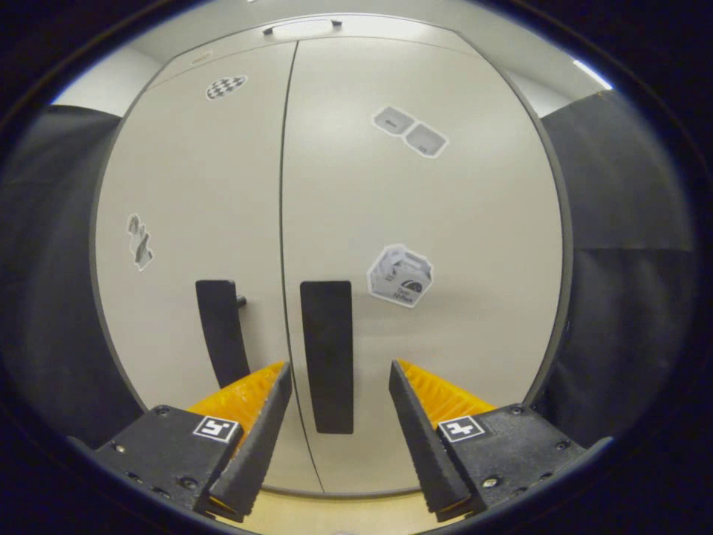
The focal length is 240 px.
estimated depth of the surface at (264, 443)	0.067 m
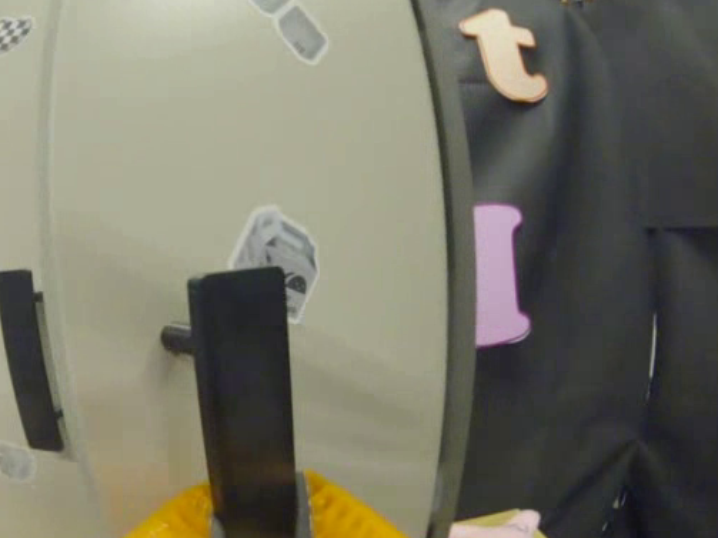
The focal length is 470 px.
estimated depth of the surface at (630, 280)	0.260 m
